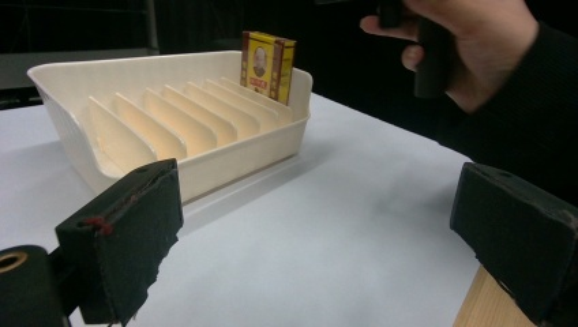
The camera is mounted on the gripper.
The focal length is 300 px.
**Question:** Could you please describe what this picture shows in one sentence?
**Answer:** A cream divided tray holding a small yellow and red box sits on a pale table, with dark gripper jaws in the foreground and a person's hand holding a black object at the upper right.

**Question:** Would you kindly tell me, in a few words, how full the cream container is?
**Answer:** Mostly empty

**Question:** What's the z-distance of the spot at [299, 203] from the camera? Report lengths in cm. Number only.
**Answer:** 28.3

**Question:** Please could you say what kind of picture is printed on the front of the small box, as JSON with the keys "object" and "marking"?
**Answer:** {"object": "small box", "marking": "portrait of a person"}

